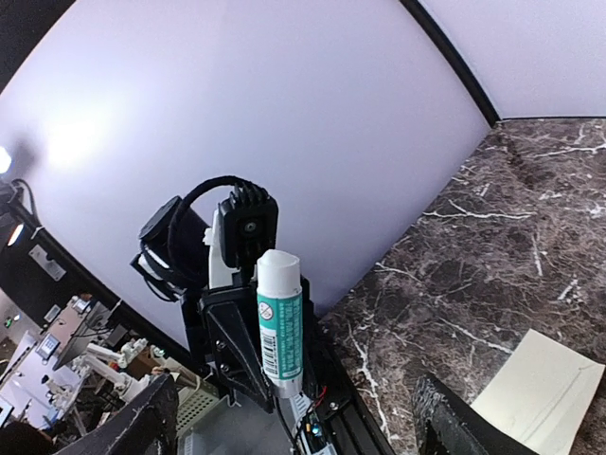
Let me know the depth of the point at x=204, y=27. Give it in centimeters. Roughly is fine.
approx. 58 centimeters
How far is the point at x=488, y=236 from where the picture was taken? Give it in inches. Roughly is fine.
approx. 20 inches
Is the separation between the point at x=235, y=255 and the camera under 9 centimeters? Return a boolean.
false
